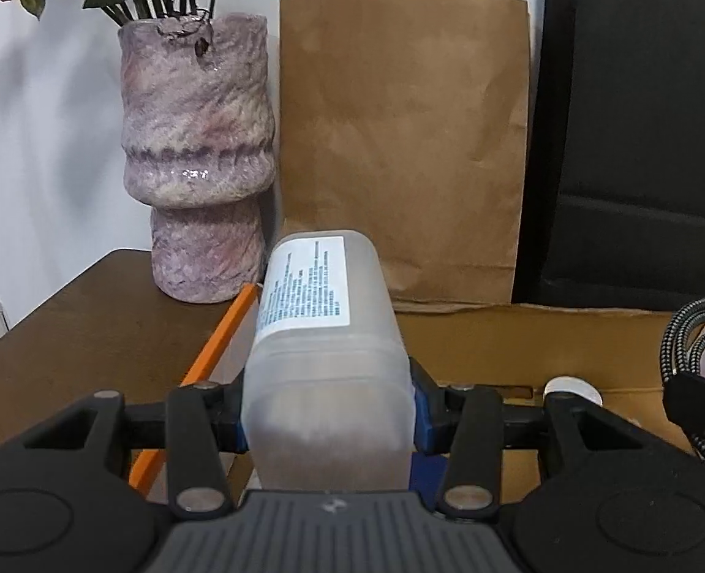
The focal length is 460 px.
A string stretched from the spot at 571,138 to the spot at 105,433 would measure 11.9 inches.
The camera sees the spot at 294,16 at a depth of 12.9 inches.
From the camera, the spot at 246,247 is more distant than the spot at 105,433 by 12.4 inches.
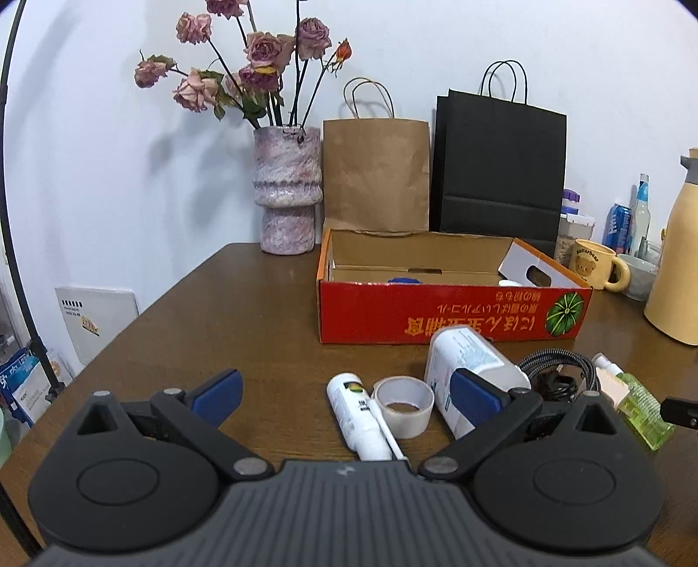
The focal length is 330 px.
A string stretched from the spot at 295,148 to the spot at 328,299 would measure 13.3 inches.
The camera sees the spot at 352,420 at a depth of 8.1 inches.
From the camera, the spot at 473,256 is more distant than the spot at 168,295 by 3.8 inches.
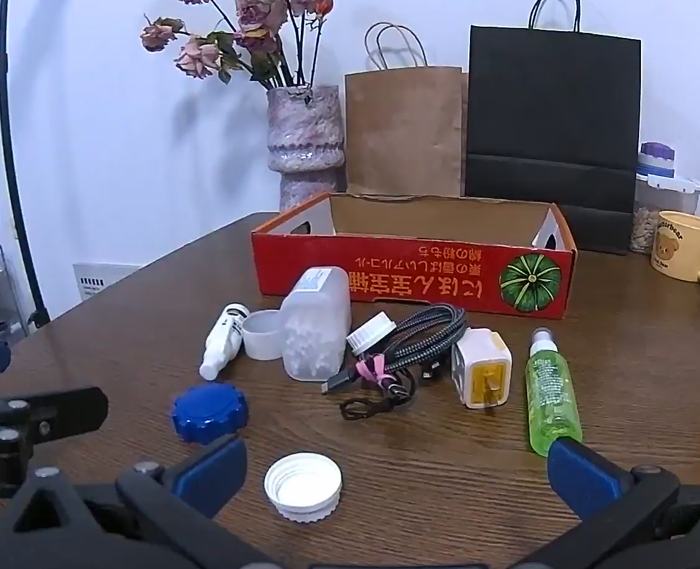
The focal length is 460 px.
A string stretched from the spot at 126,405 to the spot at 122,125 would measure 37.6 inches.
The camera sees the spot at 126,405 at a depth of 13.0 inches.
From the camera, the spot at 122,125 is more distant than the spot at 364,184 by 9.5 inches.
